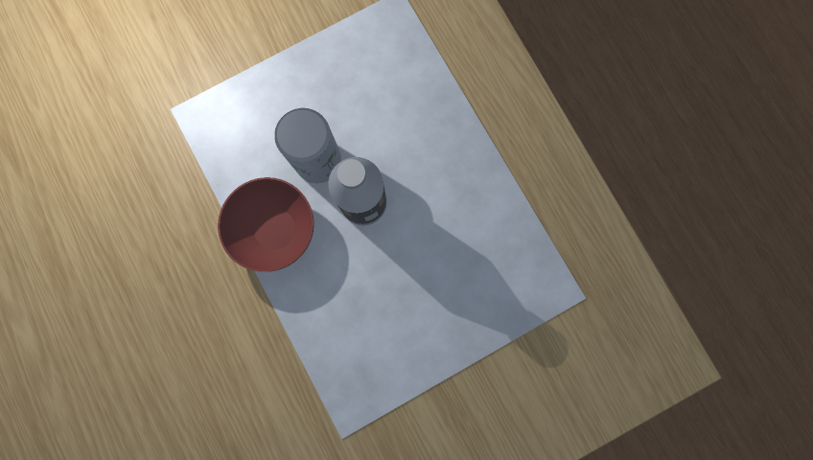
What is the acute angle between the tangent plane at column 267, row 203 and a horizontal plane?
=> 39°
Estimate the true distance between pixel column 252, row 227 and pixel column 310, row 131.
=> 0.180m
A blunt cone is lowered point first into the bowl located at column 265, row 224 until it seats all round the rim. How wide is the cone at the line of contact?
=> 0.117m
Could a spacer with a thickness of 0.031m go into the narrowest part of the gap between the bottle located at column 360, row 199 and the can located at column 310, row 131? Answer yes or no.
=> no
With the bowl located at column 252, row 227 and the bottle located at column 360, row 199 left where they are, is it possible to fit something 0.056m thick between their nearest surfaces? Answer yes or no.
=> no
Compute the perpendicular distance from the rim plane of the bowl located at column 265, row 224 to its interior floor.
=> 0.048m
